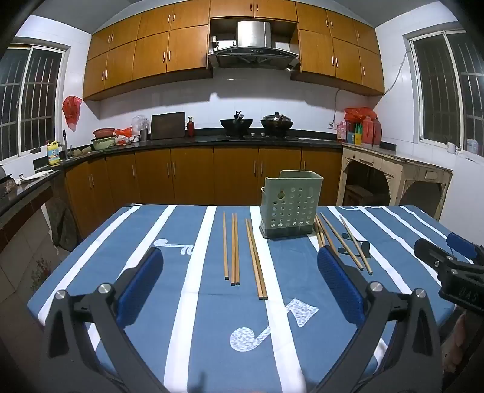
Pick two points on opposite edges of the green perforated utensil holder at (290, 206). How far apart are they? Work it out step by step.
True size: about 16.0 cm
Edge pixels: (289, 236), (293, 170)
Size in pixels = sqrt((293 - 289)^2 + (236 - 170)^2) = 66 px
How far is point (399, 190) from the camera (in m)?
0.789
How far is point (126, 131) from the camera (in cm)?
181.5
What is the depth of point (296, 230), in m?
0.423
